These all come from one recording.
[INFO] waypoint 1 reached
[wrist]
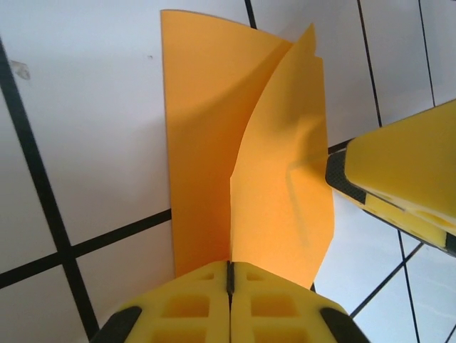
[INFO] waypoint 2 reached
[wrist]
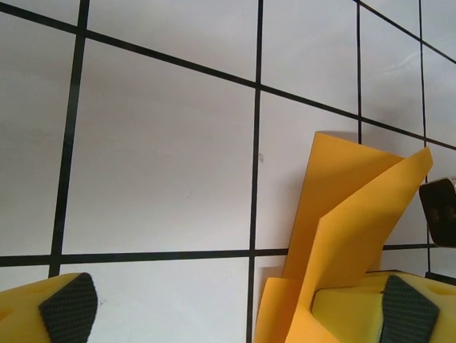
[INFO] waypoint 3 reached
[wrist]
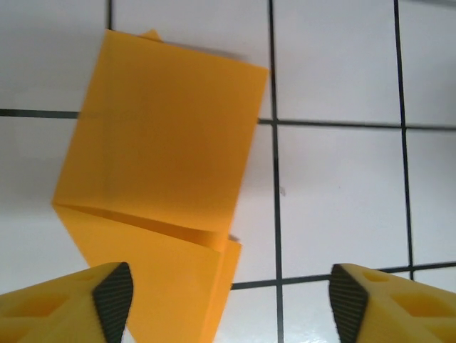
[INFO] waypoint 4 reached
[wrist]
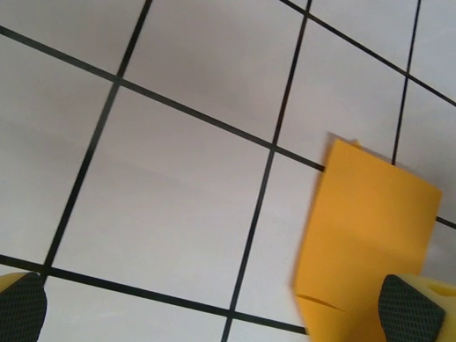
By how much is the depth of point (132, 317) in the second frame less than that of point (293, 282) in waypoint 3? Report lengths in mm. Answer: 32 millimetres
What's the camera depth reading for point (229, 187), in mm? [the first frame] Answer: About 119 millimetres
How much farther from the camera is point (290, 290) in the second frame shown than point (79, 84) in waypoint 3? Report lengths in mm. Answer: 36 millimetres
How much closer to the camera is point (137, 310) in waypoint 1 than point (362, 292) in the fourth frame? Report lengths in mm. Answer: 171 millimetres
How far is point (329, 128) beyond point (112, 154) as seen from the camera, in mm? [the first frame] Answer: About 67 millimetres
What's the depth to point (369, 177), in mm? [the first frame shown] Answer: About 88 millimetres
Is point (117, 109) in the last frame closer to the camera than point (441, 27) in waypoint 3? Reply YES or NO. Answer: YES
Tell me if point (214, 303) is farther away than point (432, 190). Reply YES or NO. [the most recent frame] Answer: NO
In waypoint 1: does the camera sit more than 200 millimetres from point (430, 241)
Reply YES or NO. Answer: NO
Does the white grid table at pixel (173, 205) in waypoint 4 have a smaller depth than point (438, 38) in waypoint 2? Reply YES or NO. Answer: YES
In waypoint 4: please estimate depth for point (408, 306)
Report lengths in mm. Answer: About 85 millimetres
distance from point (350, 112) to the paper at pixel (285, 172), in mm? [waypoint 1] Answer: About 71 millimetres
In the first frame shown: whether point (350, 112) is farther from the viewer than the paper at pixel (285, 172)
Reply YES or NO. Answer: YES
